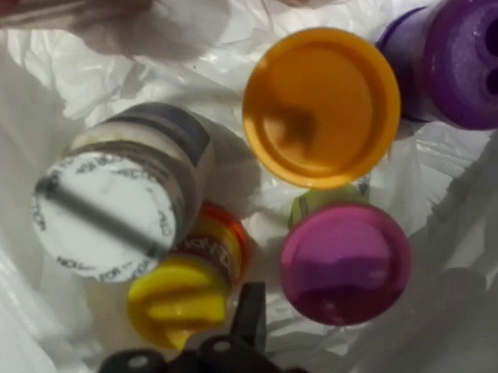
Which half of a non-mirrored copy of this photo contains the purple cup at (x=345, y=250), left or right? Right.
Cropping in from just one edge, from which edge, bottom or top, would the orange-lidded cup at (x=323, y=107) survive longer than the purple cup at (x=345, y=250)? Bottom.
